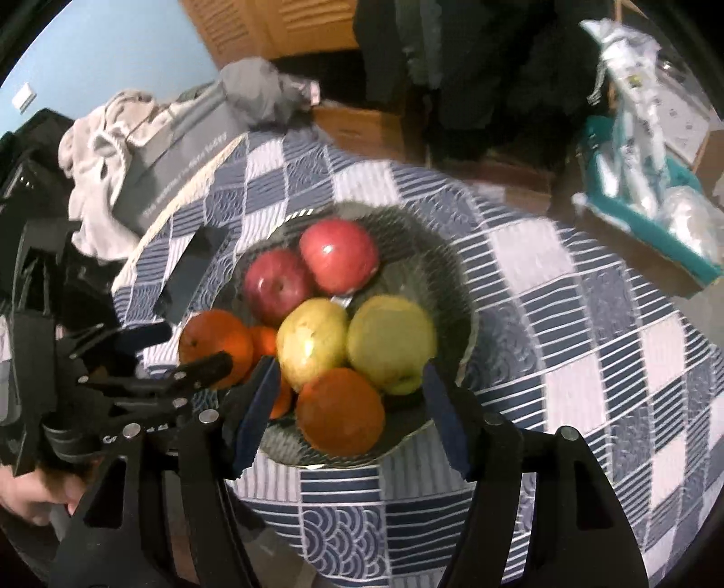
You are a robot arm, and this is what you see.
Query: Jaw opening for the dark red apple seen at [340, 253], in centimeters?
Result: 6.1 cm.
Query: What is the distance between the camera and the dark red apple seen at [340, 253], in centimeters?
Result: 23.5 cm.
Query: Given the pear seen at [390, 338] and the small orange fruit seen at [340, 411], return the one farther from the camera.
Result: The pear.
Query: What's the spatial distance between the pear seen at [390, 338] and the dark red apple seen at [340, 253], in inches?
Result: 3.4 in.
